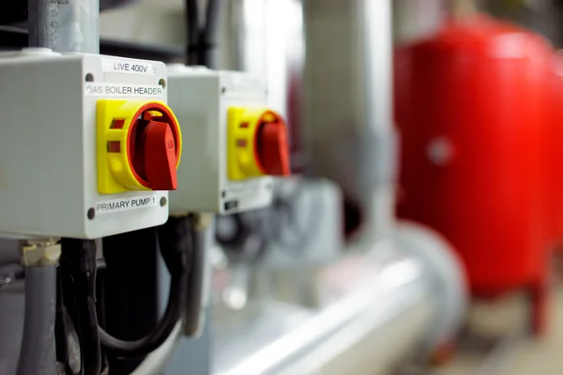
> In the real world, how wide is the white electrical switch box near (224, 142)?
8.7 centimetres.
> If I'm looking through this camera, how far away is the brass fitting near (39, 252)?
62.4 centimetres.
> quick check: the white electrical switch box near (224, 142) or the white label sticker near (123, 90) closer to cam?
The white label sticker.
